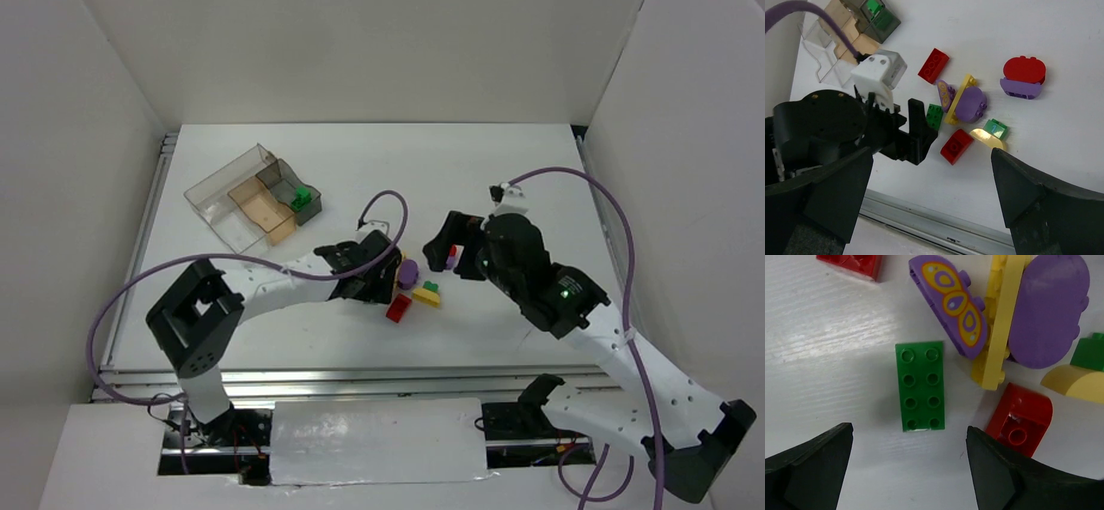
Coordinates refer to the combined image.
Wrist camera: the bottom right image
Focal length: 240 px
**Left or right: which way must the jaws travel to line up with the long yellow brick @ <1000, 328>?
1: left
2: right**
2

**Left or right: which way must the jaws travel to line up with the small red round-cornered brick @ <1019, 420>?
1: left
2: right**
2

**Left or right: which way must the jaws travel to line up with the purple rounded brick @ <1048, 310>?
1: right
2: left**
1

**Left or right: which way must the jaws travel to line up with the small green block @ <1096, 353>?
1: right
2: left**
1

**What is the lateral distance, with direction, from the gripper tips to the flat green eight-stud plastic brick @ <919, 386>?**
right: 7 millimeters

